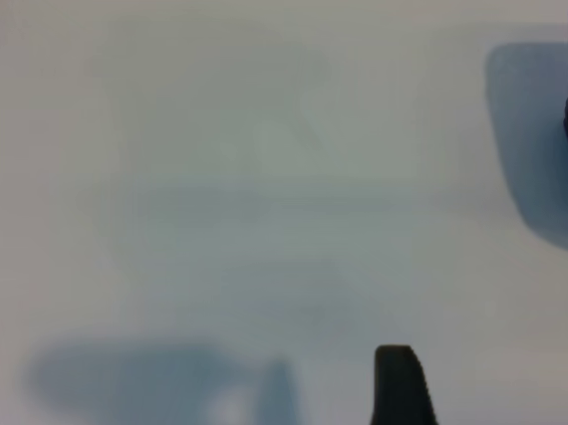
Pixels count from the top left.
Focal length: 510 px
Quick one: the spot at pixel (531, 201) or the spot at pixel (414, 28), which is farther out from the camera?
Ranking the spot at pixel (414, 28) and the spot at pixel (531, 201) by depth, the farther comes out as the spot at pixel (414, 28).
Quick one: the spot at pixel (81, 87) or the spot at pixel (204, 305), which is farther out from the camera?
Ranking the spot at pixel (204, 305) and the spot at pixel (81, 87) by depth, the farther comes out as the spot at pixel (81, 87).
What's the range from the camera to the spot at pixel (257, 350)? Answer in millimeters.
Judging by eye, the spot at pixel (257, 350) is 268 mm from the camera.
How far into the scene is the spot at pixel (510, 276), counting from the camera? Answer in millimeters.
The camera sees the spot at pixel (510, 276) at a depth of 293 mm.
